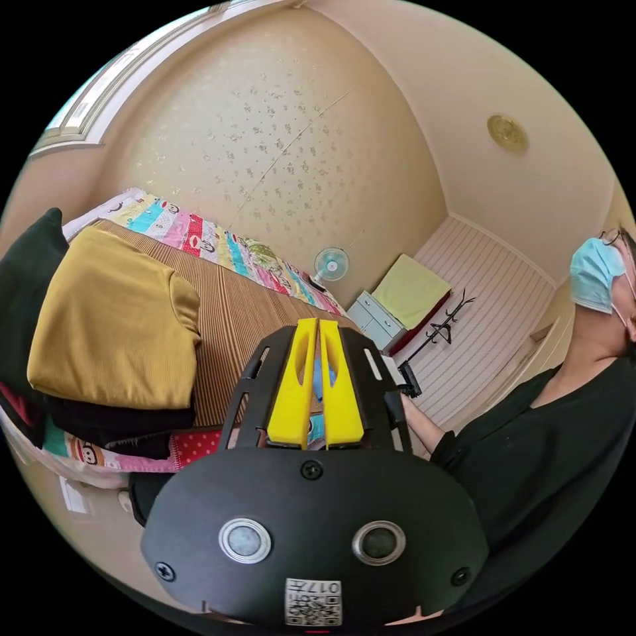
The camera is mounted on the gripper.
Measured from the camera, the spot at (234, 236) is 173 centimetres away.
The camera is separated from the spot at (412, 296) by 303 centimetres.
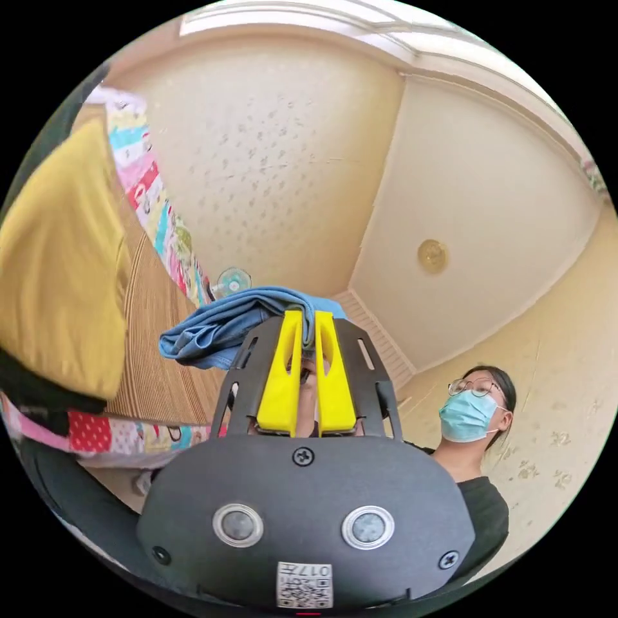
Measured from the camera, the spot at (300, 277) is 341 centimetres away.
The camera is separated from the spot at (285, 244) by 262 centimetres.
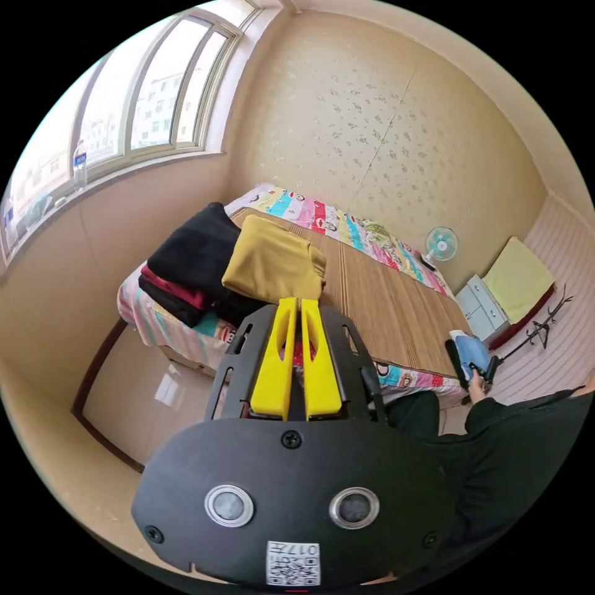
Measured from the camera, the spot at (429, 231) is 194 centimetres away.
The camera is separated from the spot at (419, 409) by 65 centimetres.
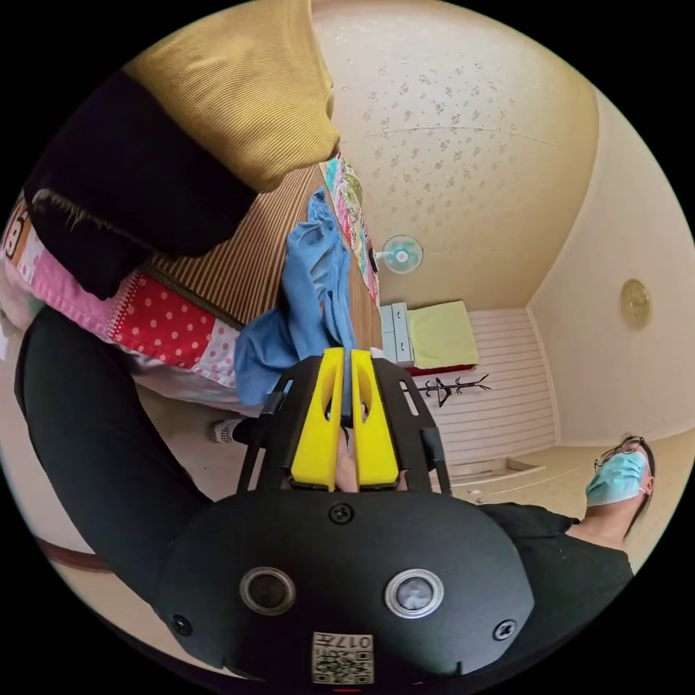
Measured from the camera, the spot at (520, 271) is 238 centimetres away.
The camera is separated from the spot at (418, 301) by 340 centimetres.
